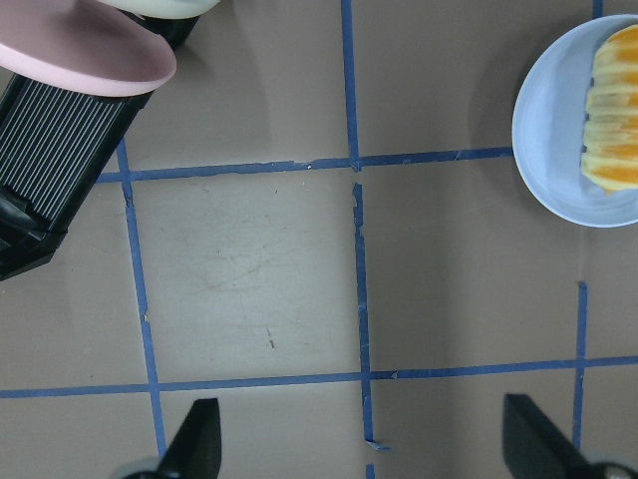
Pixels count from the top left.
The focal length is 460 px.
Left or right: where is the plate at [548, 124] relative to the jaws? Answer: right
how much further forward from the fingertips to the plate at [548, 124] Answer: It's 328 mm.
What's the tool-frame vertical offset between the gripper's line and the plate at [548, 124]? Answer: Go 140 mm up.
